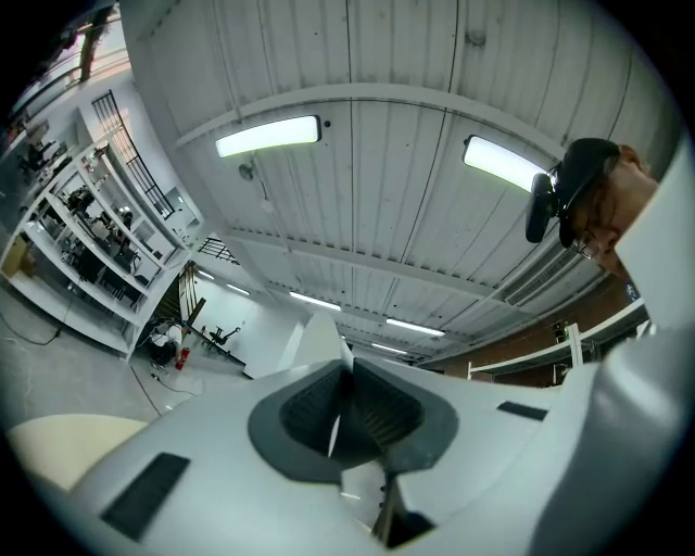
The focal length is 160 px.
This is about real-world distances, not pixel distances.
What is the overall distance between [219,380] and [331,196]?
435.7cm

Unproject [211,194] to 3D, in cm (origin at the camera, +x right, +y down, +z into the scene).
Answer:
(-244.4, -149.4, 228.1)

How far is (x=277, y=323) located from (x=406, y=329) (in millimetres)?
4019

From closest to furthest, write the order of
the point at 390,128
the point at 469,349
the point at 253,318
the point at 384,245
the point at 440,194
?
the point at 390,128 < the point at 440,194 < the point at 384,245 < the point at 469,349 < the point at 253,318

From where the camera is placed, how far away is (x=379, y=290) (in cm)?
313.5

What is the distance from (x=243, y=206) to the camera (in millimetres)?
2343

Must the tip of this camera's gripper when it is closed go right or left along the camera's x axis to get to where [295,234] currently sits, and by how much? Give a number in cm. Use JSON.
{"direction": "left", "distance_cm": 82.7}

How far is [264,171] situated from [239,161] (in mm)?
415

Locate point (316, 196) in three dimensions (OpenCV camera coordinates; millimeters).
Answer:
(-365, -982, 1841)

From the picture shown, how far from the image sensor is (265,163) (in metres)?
1.61

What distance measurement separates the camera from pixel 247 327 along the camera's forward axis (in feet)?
15.93

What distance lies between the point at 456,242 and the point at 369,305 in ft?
8.19

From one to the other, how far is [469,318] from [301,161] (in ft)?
13.07

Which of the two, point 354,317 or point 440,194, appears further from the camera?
point 354,317

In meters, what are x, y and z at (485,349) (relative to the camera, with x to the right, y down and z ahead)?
(3.468, 1.789, 3.199)

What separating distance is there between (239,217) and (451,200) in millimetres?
3242

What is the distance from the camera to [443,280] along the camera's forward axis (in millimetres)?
2178

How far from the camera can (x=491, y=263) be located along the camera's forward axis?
5.702 feet

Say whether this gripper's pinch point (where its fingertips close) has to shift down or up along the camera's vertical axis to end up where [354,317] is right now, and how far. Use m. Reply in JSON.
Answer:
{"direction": "down", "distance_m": 1.147}

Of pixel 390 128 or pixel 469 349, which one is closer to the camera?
pixel 390 128

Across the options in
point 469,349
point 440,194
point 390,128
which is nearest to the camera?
point 390,128

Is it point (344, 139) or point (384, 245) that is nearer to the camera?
point (344, 139)

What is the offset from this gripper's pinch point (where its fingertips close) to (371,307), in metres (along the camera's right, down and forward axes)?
(0.591, 0.674, 3.780)

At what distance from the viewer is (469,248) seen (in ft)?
5.62

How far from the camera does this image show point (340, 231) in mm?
2215

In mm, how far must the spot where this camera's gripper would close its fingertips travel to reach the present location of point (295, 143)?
1489

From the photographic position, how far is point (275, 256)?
3319mm
